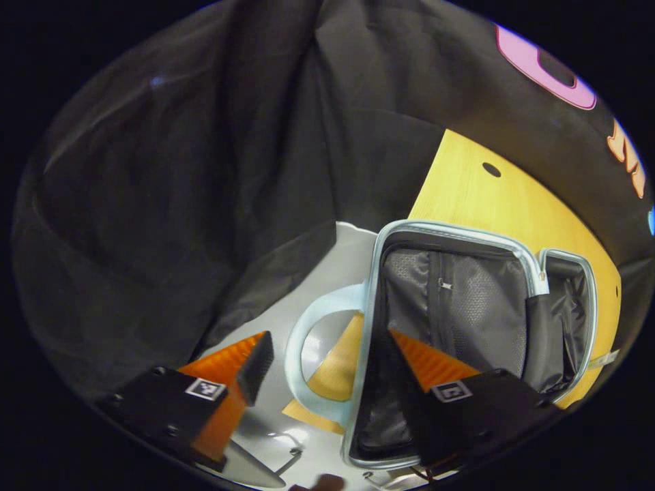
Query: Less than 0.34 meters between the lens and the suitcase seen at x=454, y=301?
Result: Yes
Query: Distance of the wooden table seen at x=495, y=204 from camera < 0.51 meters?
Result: Yes
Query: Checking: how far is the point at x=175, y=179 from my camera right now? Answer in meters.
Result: 0.273
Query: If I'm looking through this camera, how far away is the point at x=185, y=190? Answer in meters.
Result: 0.308
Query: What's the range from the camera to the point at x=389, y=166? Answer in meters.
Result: 0.671
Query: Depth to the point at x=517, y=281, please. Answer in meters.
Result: 0.190
